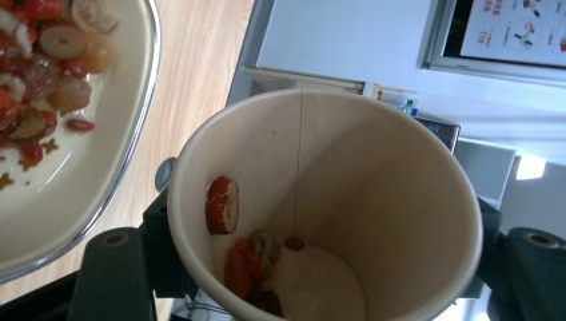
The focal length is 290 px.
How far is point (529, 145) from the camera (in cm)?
161.8
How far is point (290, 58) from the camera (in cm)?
156.4
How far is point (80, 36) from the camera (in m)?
0.121
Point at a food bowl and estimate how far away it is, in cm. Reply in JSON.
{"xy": [354, 185], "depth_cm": 12.0}
